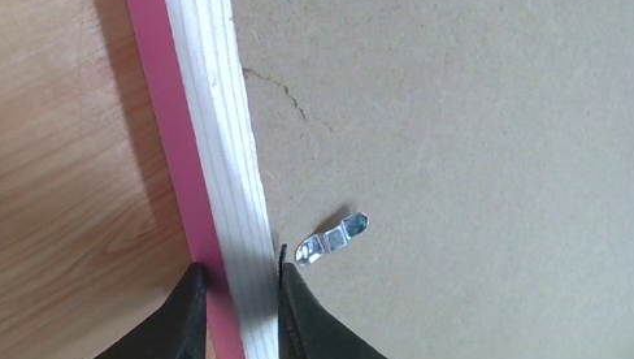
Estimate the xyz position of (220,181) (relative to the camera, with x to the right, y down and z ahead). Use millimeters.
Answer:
(-22, 0, 127)

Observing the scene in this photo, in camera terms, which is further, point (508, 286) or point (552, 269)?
point (552, 269)

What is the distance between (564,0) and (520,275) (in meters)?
0.109

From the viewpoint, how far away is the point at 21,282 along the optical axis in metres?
0.116

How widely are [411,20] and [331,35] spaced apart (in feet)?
0.094

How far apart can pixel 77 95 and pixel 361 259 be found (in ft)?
0.323

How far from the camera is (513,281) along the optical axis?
0.800 feet

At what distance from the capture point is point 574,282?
284 millimetres

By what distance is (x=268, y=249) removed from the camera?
14.3 centimetres

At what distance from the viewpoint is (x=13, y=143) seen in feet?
0.350

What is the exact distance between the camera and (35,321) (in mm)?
120

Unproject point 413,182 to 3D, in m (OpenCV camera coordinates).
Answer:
(0.029, 0.001, 0.180)

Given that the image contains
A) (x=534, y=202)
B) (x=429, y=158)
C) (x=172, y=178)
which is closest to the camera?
(x=172, y=178)

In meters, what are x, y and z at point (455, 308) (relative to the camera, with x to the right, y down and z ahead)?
(0.052, 0.049, 0.220)

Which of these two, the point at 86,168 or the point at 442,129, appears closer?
the point at 86,168

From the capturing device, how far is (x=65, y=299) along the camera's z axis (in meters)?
0.124

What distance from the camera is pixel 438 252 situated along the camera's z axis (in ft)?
0.660

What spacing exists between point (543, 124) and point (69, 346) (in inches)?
7.16

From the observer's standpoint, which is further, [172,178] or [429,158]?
[429,158]

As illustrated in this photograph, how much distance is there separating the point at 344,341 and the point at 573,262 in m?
0.220

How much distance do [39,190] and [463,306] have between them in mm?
166

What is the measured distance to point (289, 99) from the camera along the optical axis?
139 mm

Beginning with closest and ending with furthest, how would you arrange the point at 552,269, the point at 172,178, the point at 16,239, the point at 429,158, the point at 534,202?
the point at 16,239, the point at 172,178, the point at 429,158, the point at 534,202, the point at 552,269
